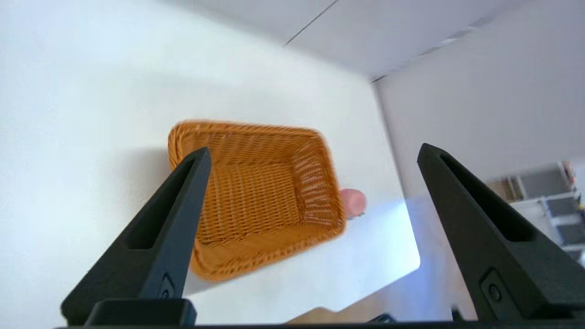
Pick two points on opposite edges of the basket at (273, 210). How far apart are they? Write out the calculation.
Actual size ≈ 19.3 cm
Edge pixels: (245, 125), (271, 262)
Size in pixels = sqrt((271 - 245)^2 + (262 - 125)^2) = 139 px
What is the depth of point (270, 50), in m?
0.642
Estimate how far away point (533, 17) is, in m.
0.661
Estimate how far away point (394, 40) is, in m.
0.753
